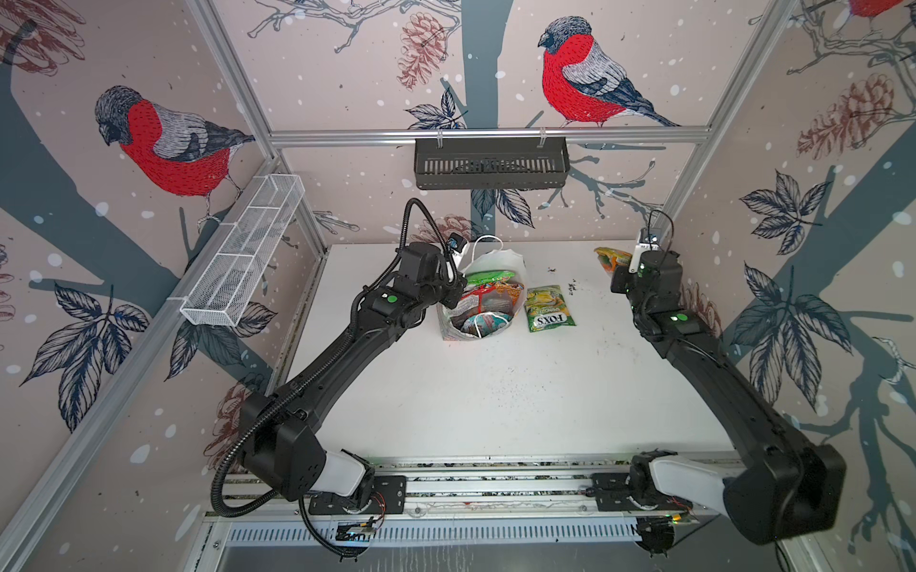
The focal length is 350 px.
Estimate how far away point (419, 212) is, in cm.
63.8
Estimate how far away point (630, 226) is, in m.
1.221
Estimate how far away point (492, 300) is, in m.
0.912
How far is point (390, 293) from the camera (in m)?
0.576
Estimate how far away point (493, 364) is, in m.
0.952
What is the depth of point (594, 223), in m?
1.217
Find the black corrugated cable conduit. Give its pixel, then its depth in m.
(397, 255), 0.600 m
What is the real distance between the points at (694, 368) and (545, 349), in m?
0.490
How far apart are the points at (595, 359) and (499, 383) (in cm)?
28.1
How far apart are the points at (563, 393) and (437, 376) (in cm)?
33.1
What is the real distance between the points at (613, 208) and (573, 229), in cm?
15.0
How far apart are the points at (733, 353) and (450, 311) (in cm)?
73.0
